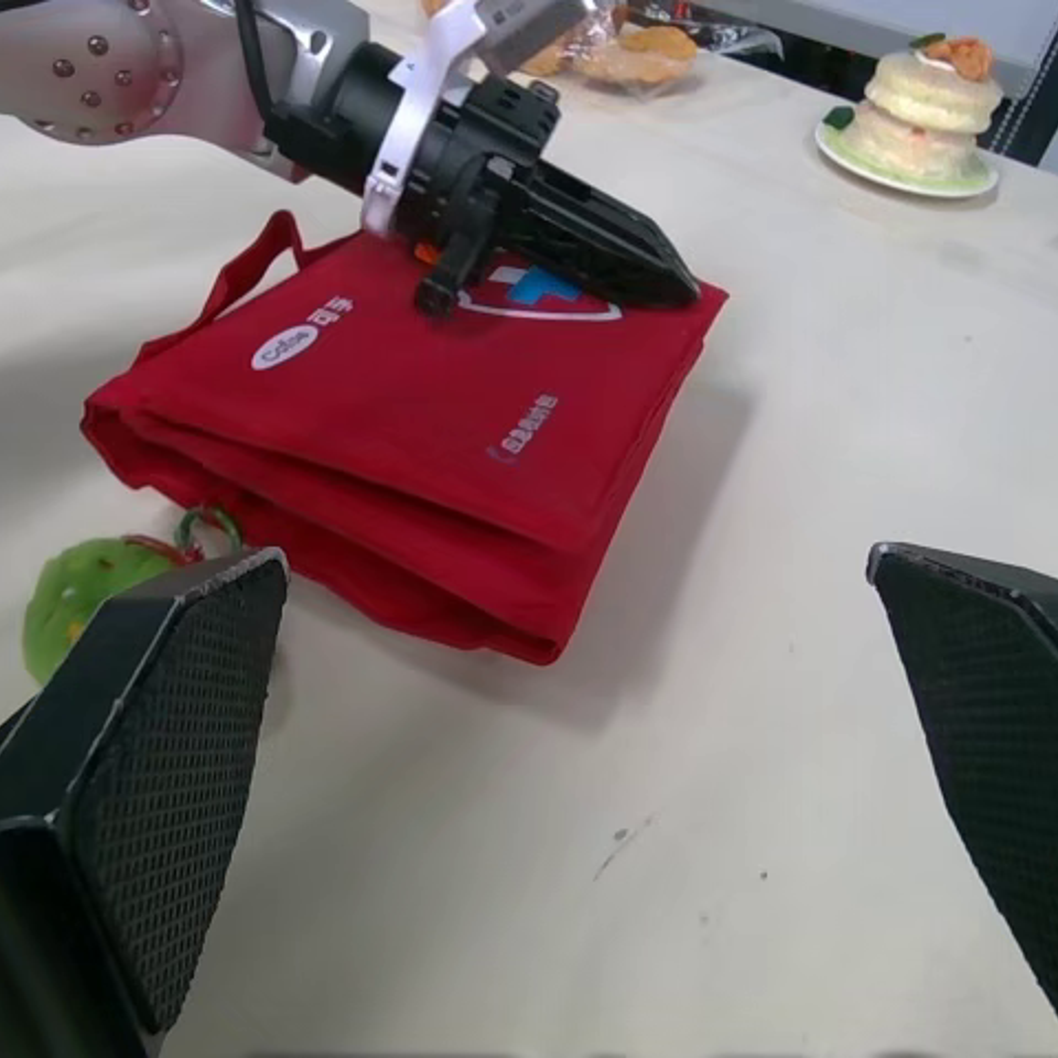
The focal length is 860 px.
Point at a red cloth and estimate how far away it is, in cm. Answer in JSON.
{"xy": [437, 468], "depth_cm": 24.5}
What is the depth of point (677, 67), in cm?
65.6
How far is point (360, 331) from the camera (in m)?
0.287
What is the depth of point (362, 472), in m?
0.241
